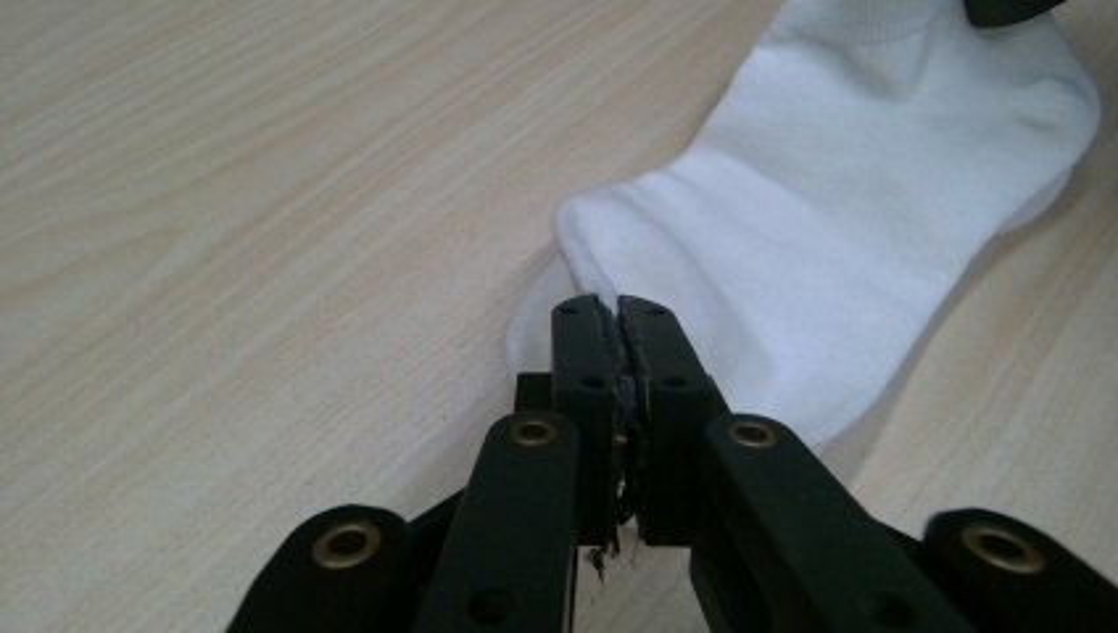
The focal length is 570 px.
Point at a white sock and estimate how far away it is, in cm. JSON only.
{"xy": [889, 143], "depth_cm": 16.5}
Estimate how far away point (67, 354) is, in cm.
14.3
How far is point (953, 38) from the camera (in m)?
0.168
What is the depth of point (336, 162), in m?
0.177
